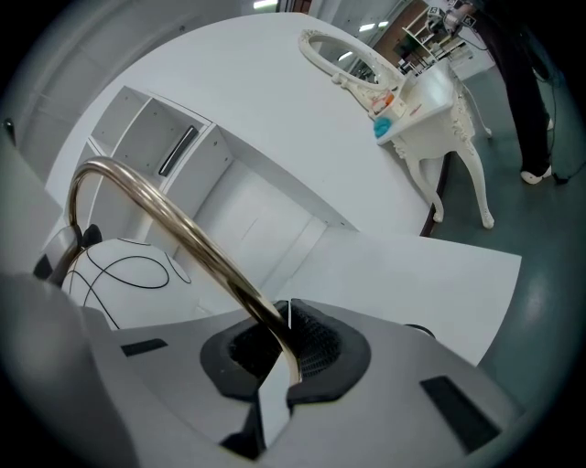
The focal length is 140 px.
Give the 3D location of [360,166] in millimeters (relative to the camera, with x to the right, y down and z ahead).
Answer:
(344, -336, 631)

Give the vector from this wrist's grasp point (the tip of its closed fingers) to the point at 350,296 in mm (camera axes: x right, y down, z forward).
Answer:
(144, 102, 193)

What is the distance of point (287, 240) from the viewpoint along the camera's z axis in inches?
23.60

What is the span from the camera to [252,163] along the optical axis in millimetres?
454

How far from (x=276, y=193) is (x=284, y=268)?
0.332 m

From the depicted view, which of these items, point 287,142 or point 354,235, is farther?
point 287,142

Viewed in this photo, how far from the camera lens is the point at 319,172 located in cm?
58.9

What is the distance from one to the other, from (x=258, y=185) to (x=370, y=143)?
25.70 inches

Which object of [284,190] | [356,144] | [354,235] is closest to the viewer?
[354,235]

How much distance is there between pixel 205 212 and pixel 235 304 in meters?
0.440

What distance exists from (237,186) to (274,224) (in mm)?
224

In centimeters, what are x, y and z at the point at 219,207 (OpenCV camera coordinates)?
(-31.1, -10.6, 53.8)

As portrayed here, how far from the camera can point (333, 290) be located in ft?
1.174

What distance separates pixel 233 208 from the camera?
1.807 feet

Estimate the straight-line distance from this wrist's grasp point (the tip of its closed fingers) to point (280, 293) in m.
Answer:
0.537

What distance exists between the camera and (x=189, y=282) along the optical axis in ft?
1.748

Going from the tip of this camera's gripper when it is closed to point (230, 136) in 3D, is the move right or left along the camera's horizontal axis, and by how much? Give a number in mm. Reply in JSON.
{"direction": "left", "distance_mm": 167}

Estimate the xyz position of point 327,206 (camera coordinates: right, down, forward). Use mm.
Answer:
(98, -75, 386)

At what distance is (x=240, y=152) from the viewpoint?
0.410m

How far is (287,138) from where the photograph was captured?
546 mm

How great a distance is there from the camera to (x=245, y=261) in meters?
0.575

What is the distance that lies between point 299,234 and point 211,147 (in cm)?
46.4

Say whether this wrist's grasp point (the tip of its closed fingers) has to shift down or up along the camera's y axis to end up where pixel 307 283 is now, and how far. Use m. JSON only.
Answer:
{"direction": "down", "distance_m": 0.134}

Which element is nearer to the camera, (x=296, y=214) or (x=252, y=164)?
(x=252, y=164)

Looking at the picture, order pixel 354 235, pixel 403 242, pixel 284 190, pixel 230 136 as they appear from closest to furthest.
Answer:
pixel 403 242 → pixel 230 136 → pixel 354 235 → pixel 284 190

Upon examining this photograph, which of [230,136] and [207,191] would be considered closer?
[230,136]

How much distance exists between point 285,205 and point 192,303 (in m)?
0.647
